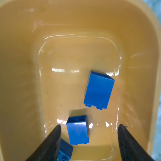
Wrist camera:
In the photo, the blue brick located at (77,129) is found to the left of the gripper.
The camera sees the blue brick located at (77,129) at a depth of 6 inches.
